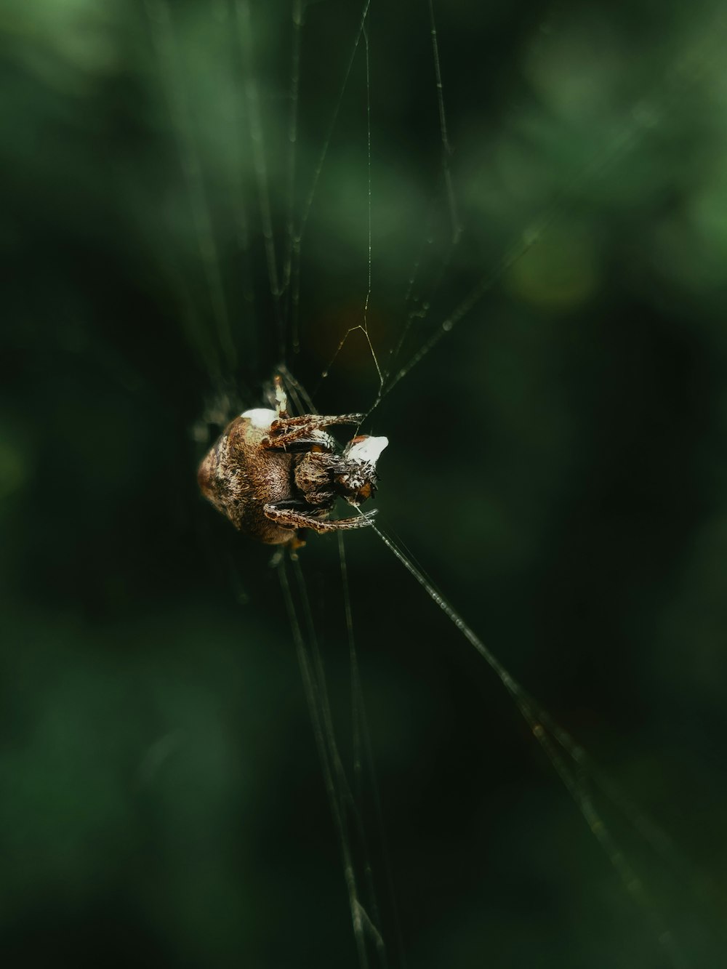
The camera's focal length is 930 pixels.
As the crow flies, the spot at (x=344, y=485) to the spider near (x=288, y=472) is 0.005 m.
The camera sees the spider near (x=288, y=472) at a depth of 0.063 m.
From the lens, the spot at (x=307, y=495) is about 0.062 m away.
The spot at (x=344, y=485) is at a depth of 0.060 m.
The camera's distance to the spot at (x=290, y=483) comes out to 0.063 m.
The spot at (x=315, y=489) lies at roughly 0.061 m from the camera.
